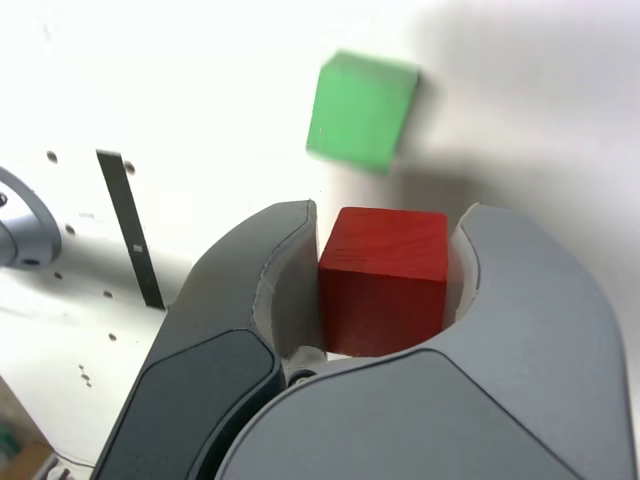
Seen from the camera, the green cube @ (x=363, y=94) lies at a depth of 16 centimeters.
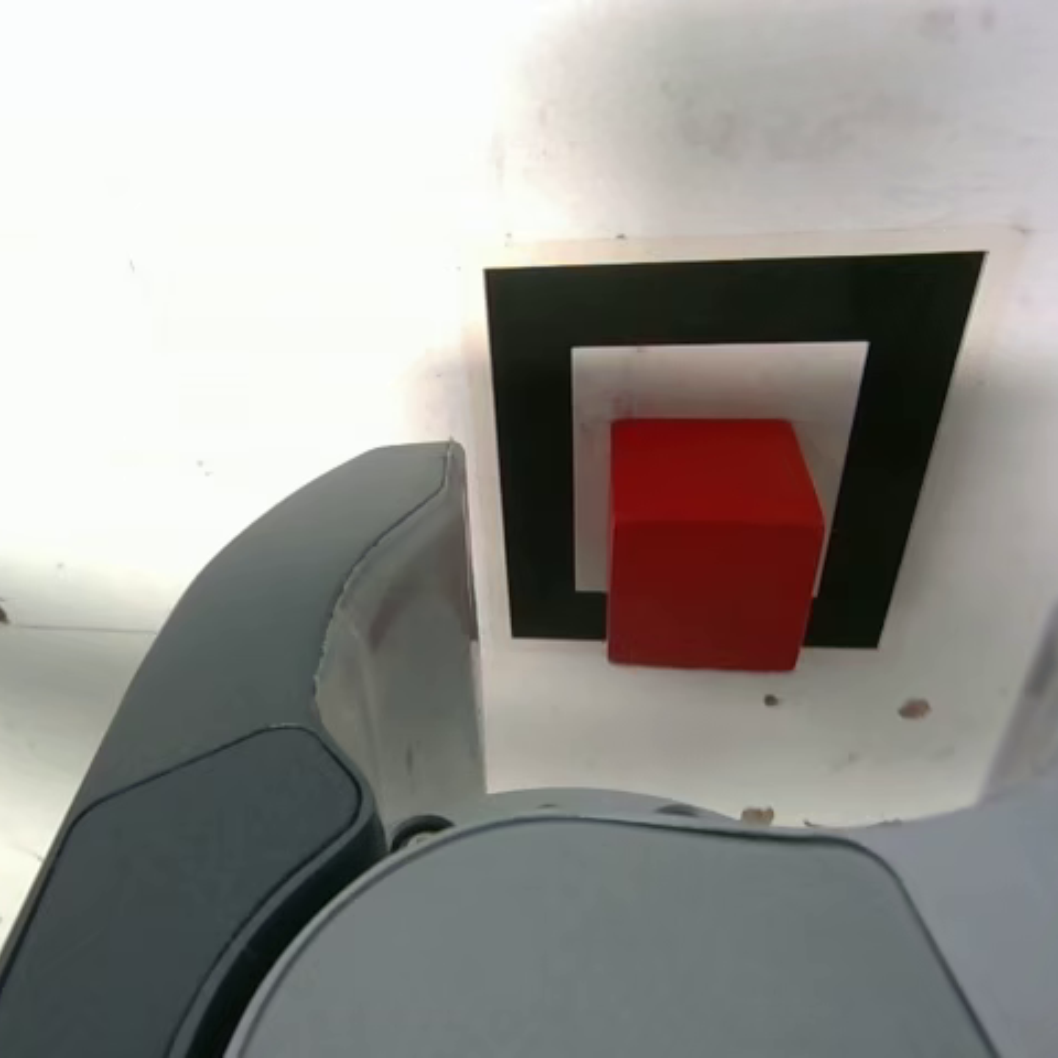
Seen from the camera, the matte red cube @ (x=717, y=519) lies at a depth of 17 centimeters.
